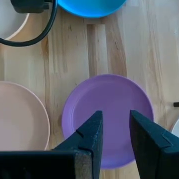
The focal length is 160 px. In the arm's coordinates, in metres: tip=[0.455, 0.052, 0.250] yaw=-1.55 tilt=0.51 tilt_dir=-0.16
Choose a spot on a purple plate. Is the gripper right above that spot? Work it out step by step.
Purple plate: at (108, 112)
Where the gripper would land: (95, 114)
Error right in the image ~ 0.029 m
Error up in the image ~ 0.005 m
Image right, in the arm's axes = (cos(yaw), sin(yaw)) = (cos(-1.55), sin(-1.55)) = (0.021, -1.000)
Image up, in the arm's axes = (-sin(yaw), cos(yaw)) = (1.000, 0.021)
Move = error right * image right + error up * image up = 0.029 * (0.021, -1.000) + 0.005 * (1.000, 0.021) = (0.006, -0.029) m
Goal = tip + move = (0.455, 0.052) + (0.006, -0.029) = (0.461, 0.023) m
Length of the move = sqrt(0.006**2 + (-0.029)**2) = 0.030 m
Lined up (within 0.02 m)? 0.030 >= 0.02, so no
